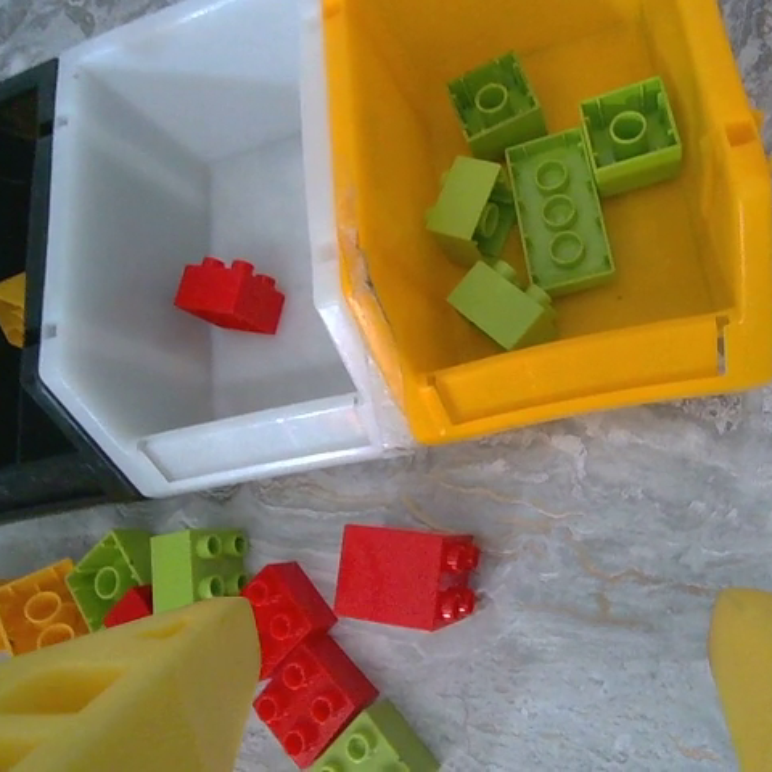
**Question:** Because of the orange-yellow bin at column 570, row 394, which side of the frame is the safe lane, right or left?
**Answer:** left

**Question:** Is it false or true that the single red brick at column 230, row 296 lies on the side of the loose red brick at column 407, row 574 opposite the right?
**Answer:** true

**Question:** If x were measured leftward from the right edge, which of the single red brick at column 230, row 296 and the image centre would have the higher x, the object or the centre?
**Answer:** the object

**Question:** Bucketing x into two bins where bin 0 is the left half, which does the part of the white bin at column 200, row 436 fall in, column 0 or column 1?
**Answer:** column 0

